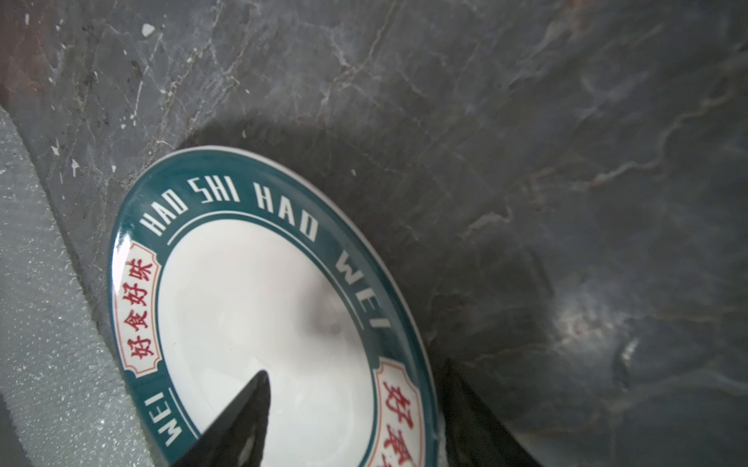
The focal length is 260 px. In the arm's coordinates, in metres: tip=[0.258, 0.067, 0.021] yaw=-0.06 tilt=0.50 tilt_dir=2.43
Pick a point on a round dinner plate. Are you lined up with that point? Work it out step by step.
Round dinner plate: at (250, 281)
Where the gripper would land: (371, 373)
Error right in the image ≈ -0.060 m
Error up in the image ≈ 0.025 m
Image right, in the arm's axes = (cos(yaw), sin(yaw)) = (cos(-0.06), sin(-0.06)) = (0.998, -0.060)
Image up, in the arm's axes = (-sin(yaw), cos(yaw)) = (0.060, 0.998)
Move = error right * image right + error up * image up = -0.060 * (0.998, -0.060) + 0.025 * (0.060, 0.998) = (-0.058, 0.029) m
Goal = tip + move = (0.258, 0.067) + (-0.058, 0.029) = (0.200, 0.096) m
Length of the move = sqrt((-0.058)^2 + 0.029^2) = 0.065 m
Lined up (within 0.02 m)? 0.065 >= 0.02, so no
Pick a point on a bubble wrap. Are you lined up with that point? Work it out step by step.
Bubble wrap: at (71, 407)
Where the gripper would land: (371, 373)
Error right in the image ≈ -0.306 m
Error up in the image ≈ -0.129 m
Image right, in the arm's axes = (cos(yaw), sin(yaw)) = (cos(-0.06), sin(-0.06)) = (0.998, -0.060)
Image up, in the arm's axes = (-sin(yaw), cos(yaw)) = (0.060, 0.998)
Move = error right * image right + error up * image up = -0.306 * (0.998, -0.060) + (-0.129) * (0.060, 0.998) = (-0.313, -0.110) m
Goal = tip + move = (0.258, 0.067) + (-0.313, -0.110) = (-0.055, -0.043) m
Length of the move = sqrt((-0.313)^2 + (-0.110)^2) = 0.332 m
Lined up (within 0.02 m)? 0.332 >= 0.02, so no
